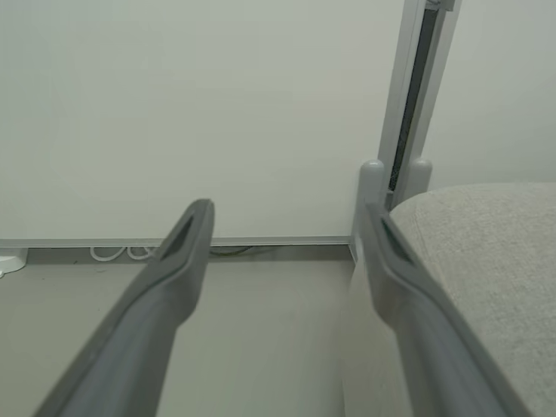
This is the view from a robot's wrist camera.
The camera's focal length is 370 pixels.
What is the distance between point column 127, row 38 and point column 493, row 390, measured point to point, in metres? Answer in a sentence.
They're about 0.546 m apart.

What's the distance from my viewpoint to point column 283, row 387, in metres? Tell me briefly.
Approximately 0.536 m.

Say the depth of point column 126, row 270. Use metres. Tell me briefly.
Depth: 0.730 m.

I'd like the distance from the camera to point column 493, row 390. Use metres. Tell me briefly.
Depth: 0.058 m.

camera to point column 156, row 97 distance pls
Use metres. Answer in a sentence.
I'd say 0.529 m.

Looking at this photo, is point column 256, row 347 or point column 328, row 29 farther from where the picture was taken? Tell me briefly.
point column 256, row 347

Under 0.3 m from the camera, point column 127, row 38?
No

